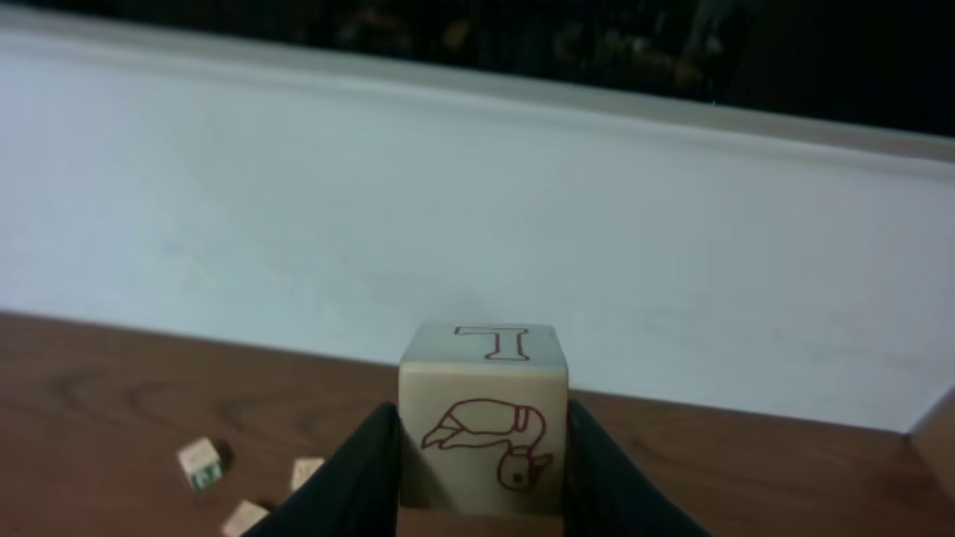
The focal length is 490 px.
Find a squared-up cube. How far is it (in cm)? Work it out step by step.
Pixel: (482, 378)
Edges: (402, 419), (564, 419)
Size in the image = 564 - 402 = 162 px
Physical size ≈ 2.9 cm
Depth = focal length × physical size / size in the image = 490 × 2.9 / 162 = 8.8 cm
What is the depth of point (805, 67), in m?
0.819
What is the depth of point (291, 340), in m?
0.631
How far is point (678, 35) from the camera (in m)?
0.900
